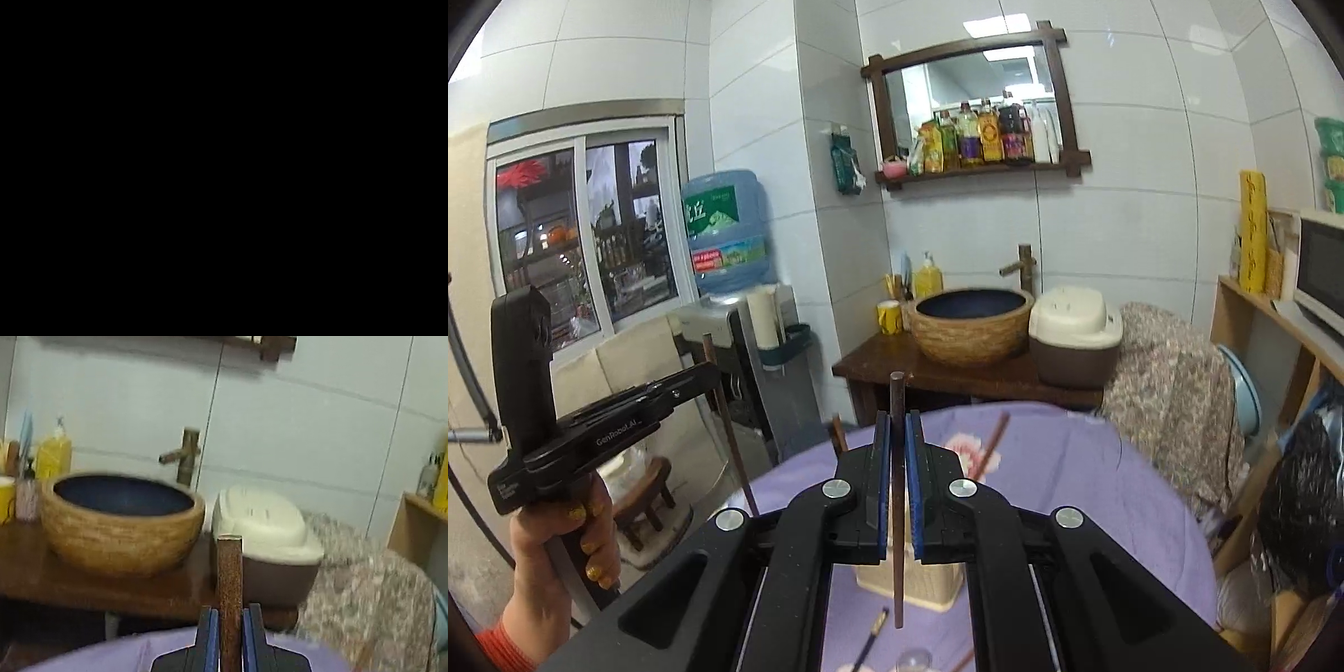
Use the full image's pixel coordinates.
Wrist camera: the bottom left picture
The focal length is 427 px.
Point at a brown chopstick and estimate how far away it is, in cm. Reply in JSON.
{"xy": [230, 586], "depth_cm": 11.8}
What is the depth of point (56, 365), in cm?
107.1
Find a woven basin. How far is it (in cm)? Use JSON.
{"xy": [122, 523], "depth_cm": 79.5}
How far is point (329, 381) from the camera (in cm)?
121.3
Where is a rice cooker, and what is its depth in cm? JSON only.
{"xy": [264, 537], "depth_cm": 79.3}
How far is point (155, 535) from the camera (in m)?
0.830
